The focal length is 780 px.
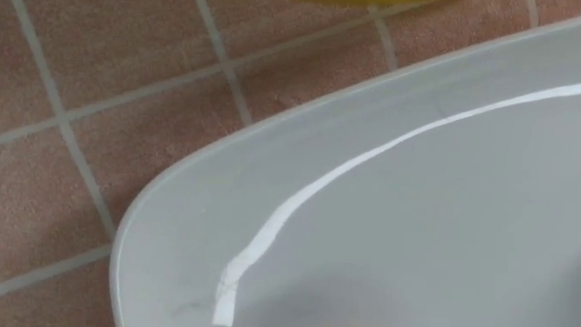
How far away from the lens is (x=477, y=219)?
9.36 inches

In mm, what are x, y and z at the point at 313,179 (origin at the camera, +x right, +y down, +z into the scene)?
(7, 5, 230)

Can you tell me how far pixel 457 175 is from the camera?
0.775 feet

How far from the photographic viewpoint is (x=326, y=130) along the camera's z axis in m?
0.225

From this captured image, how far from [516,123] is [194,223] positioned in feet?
0.336

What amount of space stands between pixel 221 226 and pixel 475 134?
82 millimetres

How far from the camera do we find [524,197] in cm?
23.9

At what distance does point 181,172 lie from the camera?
0.687 ft

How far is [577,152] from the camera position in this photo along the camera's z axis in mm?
240

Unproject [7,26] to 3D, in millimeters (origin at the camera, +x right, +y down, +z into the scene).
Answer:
(-78, -38, 229)

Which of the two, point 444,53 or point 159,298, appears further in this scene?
point 444,53

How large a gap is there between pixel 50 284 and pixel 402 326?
0.106 metres

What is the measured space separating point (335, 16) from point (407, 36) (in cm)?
2.3

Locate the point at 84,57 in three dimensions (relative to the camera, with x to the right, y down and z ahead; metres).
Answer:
(-0.058, -0.030, 0.231)

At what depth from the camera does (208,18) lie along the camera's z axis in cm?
23.4

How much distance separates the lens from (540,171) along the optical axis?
0.784ft

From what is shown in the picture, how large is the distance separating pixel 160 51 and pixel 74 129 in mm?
33

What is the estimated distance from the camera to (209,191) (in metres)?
0.219

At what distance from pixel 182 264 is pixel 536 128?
0.377ft
